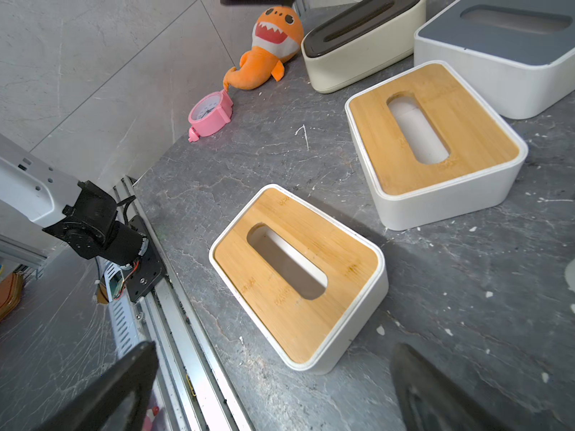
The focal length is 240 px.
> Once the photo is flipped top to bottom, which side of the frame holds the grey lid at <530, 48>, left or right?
Right.
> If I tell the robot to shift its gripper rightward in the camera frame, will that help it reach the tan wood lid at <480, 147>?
Yes.
